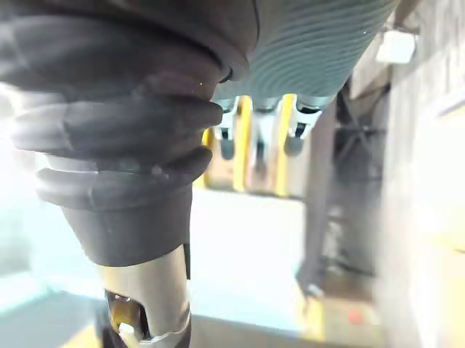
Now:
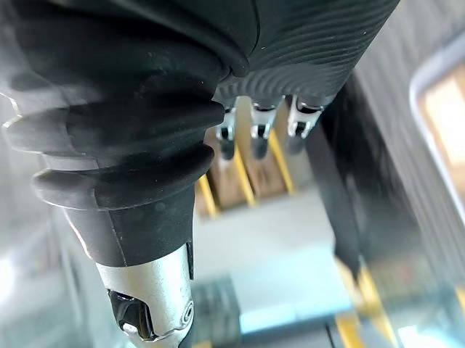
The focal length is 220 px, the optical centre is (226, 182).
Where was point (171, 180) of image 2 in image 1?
on the gripper
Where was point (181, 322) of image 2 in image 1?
on the gripper
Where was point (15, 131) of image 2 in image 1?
on the gripper
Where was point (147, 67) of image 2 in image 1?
on the gripper
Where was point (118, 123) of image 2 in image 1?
on the gripper
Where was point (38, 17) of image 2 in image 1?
on the gripper
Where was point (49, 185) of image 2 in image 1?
on the gripper
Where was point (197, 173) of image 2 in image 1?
on the gripper
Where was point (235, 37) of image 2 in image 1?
on the gripper
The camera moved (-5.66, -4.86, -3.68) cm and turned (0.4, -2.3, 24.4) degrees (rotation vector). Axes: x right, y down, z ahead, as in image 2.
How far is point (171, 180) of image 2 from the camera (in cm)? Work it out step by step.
Same point in image 1: it moves with the camera, so can't triangulate
Depth by eye ≈ 6.3 cm
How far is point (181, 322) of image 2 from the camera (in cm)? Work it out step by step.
Same point in image 1: it moves with the camera, so can't triangulate
Depth by eye ≈ 8.4 cm
